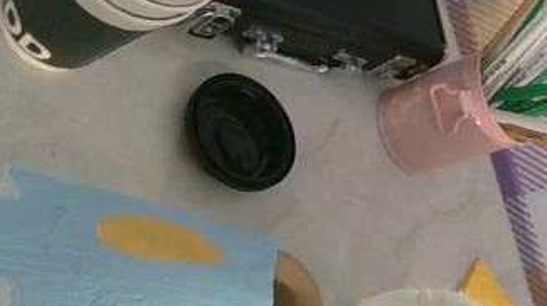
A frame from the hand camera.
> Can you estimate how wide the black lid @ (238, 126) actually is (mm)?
About 89 millimeters
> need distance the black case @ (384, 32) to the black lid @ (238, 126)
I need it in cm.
About 15.4 centimeters
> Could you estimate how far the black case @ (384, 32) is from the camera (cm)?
About 55.9 centimeters
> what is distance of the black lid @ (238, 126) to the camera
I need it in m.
About 0.492 meters
